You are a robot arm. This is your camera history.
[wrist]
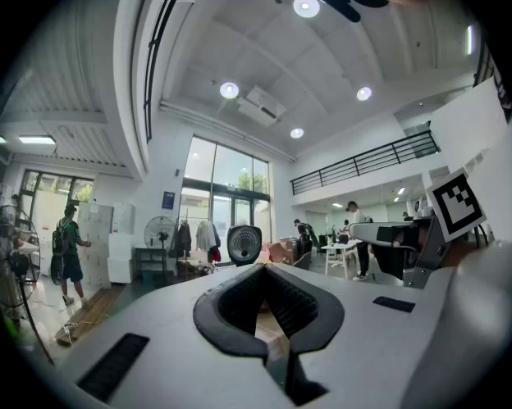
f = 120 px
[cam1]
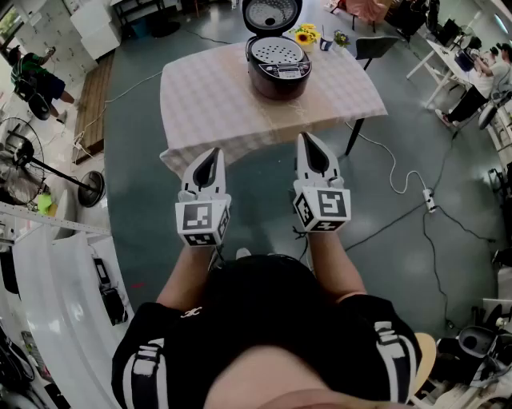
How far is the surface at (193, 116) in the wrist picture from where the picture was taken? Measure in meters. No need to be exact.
about 3.2 meters
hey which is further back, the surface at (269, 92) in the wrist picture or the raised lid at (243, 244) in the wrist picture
the surface at (269, 92) in the wrist picture
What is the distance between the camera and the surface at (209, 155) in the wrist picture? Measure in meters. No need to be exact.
about 4.1 meters
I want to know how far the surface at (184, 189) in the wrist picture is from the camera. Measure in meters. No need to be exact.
about 3.4 meters
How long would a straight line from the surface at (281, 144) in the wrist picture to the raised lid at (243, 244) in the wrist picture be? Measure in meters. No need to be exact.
about 6.2 meters
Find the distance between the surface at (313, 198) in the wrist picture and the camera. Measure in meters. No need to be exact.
about 4.9 meters
